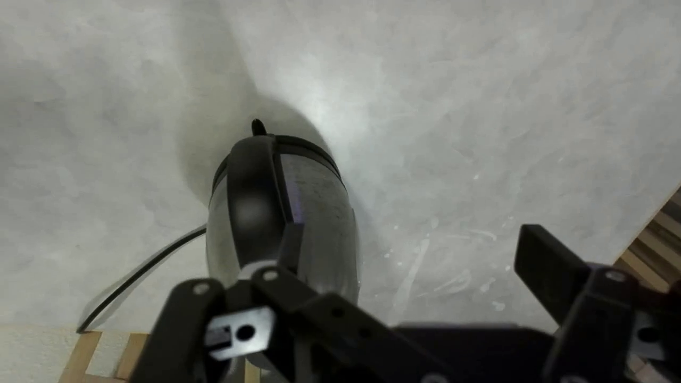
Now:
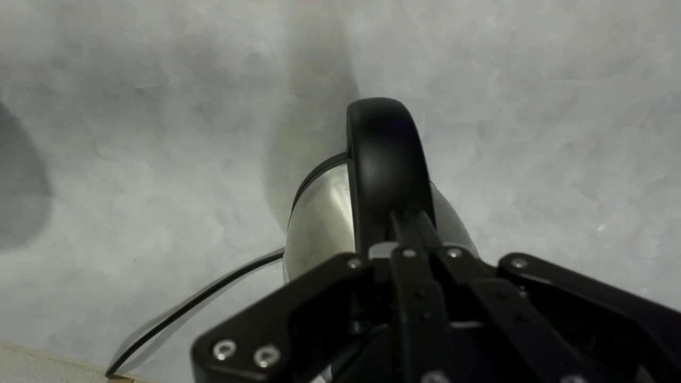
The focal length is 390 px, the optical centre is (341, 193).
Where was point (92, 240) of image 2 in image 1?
[32, 235]
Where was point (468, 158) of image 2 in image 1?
[362, 134]
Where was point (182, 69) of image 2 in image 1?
[76, 81]
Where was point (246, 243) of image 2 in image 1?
[176, 222]
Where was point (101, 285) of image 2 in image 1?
[52, 269]
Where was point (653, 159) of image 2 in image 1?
[516, 120]
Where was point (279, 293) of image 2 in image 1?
on the gripper
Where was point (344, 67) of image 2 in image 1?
[238, 66]
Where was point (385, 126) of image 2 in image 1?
[253, 192]
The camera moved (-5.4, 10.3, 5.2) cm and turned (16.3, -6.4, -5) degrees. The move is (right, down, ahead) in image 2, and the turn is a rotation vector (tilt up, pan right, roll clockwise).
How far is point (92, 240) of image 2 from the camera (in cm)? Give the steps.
In image 1: (32, 235)
Lens distortion: small
Without the rotation = (32, 235) rotated by (-16.3, 6.4, 5) degrees = (74, 320)
Disparity in y = 320 − 240 = 80 px
Pixels from centre = 320 − 193 = 127 px
Depth = (focal length × move down − pixels from centre × move ahead) ÷ disparity = (390 × 10.3 − 127 × 5.2) ÷ 80 = (4017 − 660.4) ÷ 80 = 3356.6 ÷ 80 = 42.0 cm
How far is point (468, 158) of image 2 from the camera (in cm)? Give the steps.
In image 1: (362, 134)
Lens distortion: small
Without the rotation = (362, 134) rotated by (-16.3, 6.4, 5) degrees = (407, 250)
Disparity in y = 250 − 158 = 92 px
Pixels from centre = 250 − 193 = 57 px
Depth = (focal length × move down − pixels from centre × move ahead) ÷ disparity = (390 × 10.3 − 57 × 5.2) ÷ 92 = (4017 − 296.4) ÷ 92 = 3720.6 ÷ 92 = 40.4 cm
